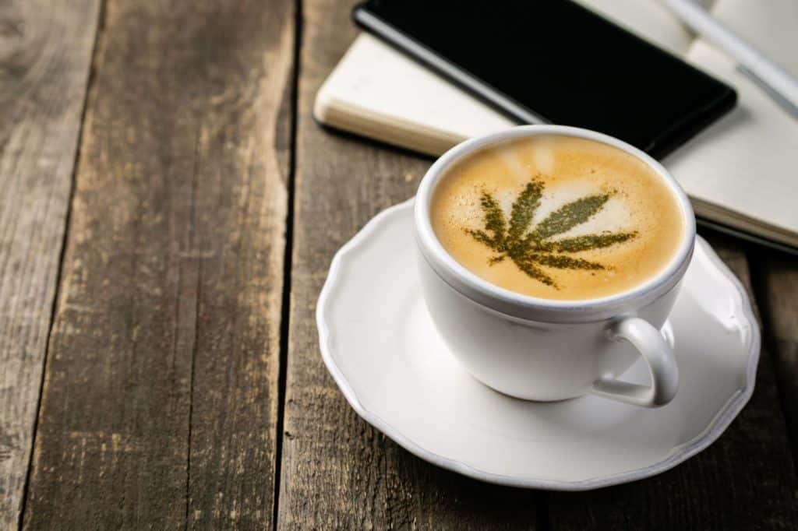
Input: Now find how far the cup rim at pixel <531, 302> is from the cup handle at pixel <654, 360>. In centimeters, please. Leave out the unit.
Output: 4.4
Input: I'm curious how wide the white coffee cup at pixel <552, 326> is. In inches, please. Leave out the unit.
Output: 3.7
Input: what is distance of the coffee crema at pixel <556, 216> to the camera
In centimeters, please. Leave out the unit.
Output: 47.4
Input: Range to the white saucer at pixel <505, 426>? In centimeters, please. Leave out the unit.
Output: 47.0
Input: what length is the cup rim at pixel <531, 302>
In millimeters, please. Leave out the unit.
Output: 92
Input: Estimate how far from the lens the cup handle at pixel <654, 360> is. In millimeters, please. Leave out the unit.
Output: 428
